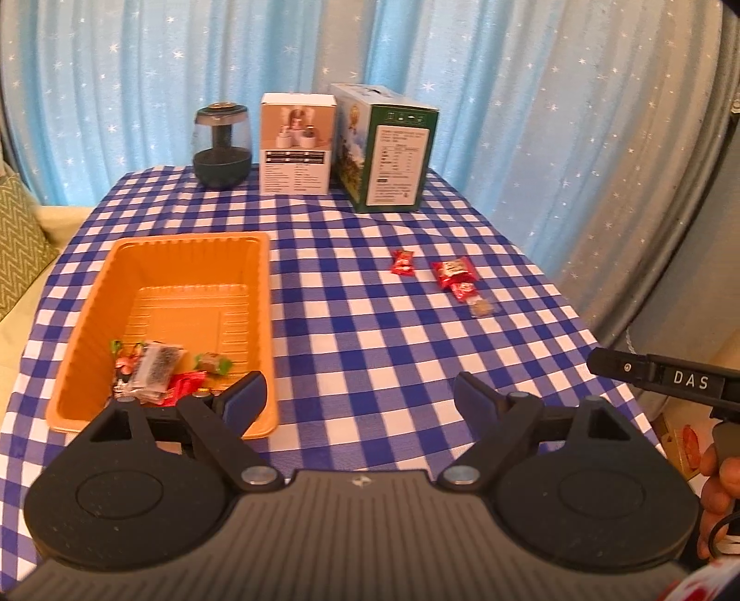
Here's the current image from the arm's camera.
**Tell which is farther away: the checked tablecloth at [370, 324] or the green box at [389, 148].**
The green box.

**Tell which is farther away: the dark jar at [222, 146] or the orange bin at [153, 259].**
The dark jar.

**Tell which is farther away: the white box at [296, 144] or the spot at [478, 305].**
The white box at [296, 144].

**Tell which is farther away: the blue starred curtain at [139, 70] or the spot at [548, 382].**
The blue starred curtain at [139, 70].

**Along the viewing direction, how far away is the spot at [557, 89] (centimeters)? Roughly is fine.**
70 cm.

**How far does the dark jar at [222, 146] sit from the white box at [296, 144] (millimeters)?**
155 mm.

